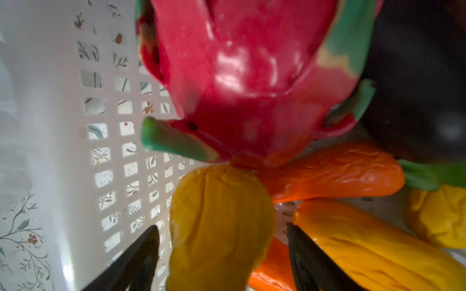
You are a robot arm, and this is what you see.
[request] Which of the wrinkled yellow-orange fruit at (386, 259) or the orange toy carrot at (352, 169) sits with a smaller gap to the image's lower border?
[1] the orange toy carrot
[2] the wrinkled yellow-orange fruit
[reply] 2
[request] If you were moving the orange toy carrot instead, would you move it left or right, as the camera sees it, to put it dead centre?
[1] right
[2] left
[reply] 2
